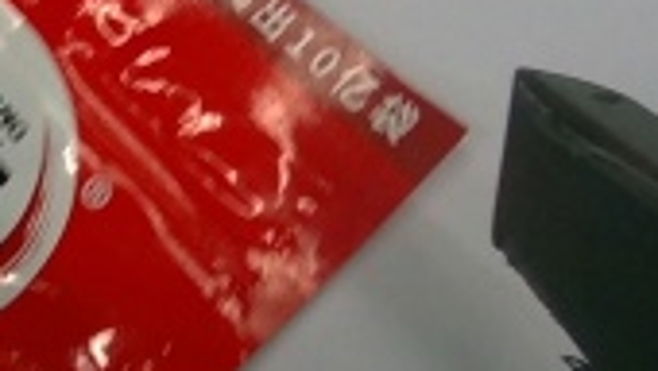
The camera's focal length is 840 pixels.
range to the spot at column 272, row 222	15.3 centimeters
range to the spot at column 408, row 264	15.3 centimeters
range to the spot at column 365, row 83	16.0 centimeters
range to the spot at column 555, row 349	14.9 centimeters
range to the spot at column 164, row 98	15.7 centimeters
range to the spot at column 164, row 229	15.1 centimeters
